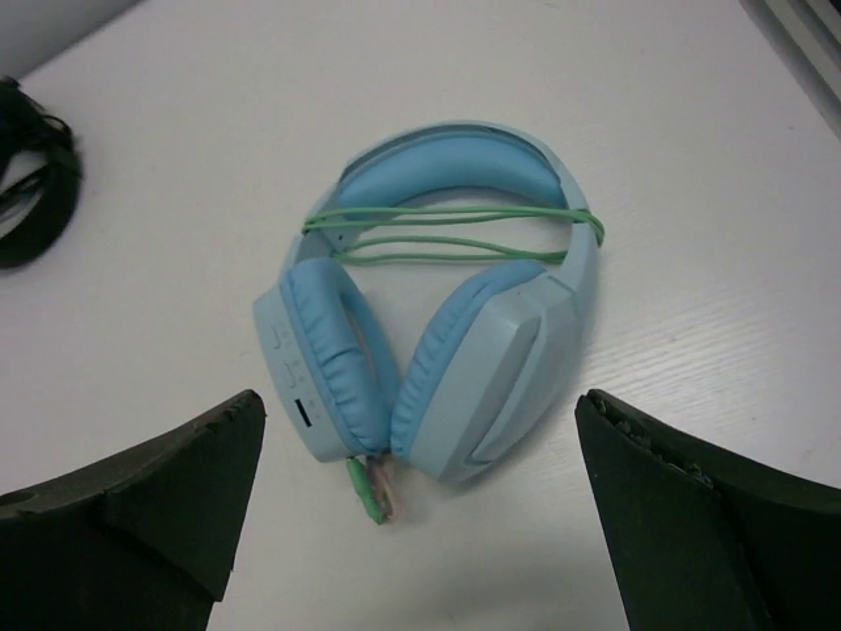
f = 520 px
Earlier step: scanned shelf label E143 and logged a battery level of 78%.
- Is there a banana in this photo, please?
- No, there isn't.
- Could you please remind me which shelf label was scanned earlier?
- Shelf label E143.
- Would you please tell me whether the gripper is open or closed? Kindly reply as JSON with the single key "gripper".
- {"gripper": "open"}
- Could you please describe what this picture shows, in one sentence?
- A pair of light blue over-ear headphones with a green cord looped around them lies on a pale surface between two dark gripper fingers, with a black looped object partly visible at the left edge.
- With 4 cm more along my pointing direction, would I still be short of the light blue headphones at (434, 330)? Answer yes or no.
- Yes
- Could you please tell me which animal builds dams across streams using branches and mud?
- Beavers build dams across streams using branches and mud.
